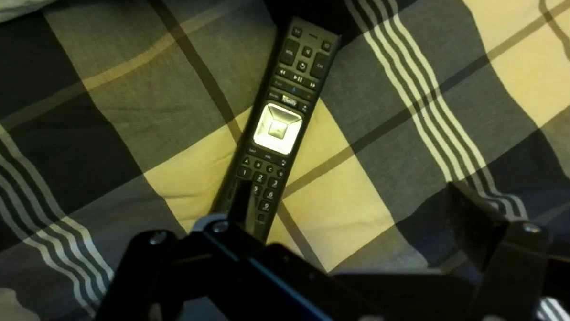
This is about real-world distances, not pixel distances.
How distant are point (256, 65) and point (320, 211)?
13.2 cm

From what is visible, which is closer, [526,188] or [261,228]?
[261,228]

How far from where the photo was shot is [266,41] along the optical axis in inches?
11.28

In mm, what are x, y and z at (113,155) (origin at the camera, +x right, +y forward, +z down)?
(-129, 263, -4)

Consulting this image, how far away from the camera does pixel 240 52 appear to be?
0.924 ft

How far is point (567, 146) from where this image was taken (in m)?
0.337

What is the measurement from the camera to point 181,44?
272 mm

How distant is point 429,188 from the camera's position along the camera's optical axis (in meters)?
0.314

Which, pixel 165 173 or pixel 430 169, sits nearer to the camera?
pixel 165 173

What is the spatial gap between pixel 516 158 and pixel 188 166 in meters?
0.296

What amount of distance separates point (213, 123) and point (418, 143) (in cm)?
17.8

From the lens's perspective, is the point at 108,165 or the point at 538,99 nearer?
the point at 108,165

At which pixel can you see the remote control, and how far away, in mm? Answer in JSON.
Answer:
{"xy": [278, 127], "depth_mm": 277}

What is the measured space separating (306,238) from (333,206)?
3.5cm

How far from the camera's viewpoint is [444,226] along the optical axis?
317 millimetres

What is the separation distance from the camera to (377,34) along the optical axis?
0.991 feet

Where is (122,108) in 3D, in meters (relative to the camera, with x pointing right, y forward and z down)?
(-0.123, 0.262, -0.039)

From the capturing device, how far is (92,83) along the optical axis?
259 millimetres
